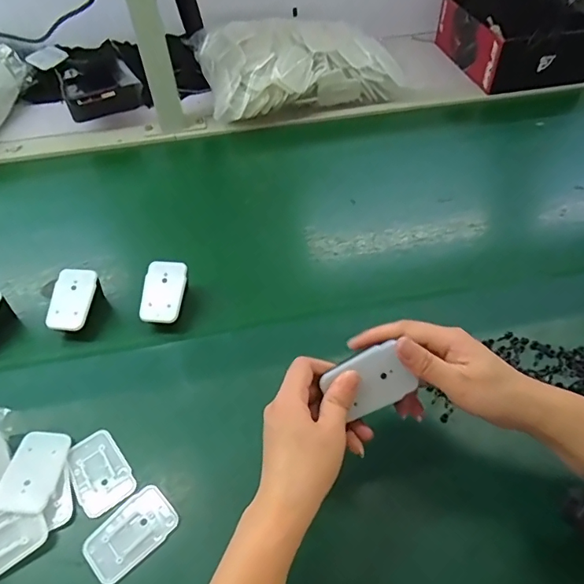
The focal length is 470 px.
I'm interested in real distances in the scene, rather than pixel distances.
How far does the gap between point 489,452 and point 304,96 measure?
22.62 inches

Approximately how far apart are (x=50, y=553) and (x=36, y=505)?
0.038 metres

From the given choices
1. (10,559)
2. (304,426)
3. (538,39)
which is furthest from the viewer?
(538,39)

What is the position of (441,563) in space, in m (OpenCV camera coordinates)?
(0.125, 0.227, 0.392)

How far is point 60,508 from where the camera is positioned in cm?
38.6

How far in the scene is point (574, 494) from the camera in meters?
0.327

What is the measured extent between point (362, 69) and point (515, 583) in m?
0.671

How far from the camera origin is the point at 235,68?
705 millimetres

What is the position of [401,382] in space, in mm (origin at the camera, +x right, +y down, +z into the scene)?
(83, 69, 358)

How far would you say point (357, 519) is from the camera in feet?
1.369

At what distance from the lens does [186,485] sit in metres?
0.414

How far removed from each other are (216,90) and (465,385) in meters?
0.586

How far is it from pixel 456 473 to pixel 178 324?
1.019 ft

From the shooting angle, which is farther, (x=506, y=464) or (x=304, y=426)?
(x=506, y=464)

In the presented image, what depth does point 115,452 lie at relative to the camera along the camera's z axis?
0.418 m

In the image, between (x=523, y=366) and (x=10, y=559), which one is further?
(x=523, y=366)

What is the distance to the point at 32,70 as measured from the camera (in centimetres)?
77.5

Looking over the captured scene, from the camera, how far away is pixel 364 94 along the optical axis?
2.494 ft

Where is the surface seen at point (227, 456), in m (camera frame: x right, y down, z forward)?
(-0.061, 0.153, 0.438)

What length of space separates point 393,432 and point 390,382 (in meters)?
0.100

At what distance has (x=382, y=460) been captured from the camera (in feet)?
1.413

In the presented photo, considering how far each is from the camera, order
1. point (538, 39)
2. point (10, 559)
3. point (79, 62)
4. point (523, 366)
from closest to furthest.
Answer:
point (10, 559) → point (523, 366) → point (538, 39) → point (79, 62)

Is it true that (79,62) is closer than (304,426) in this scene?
No
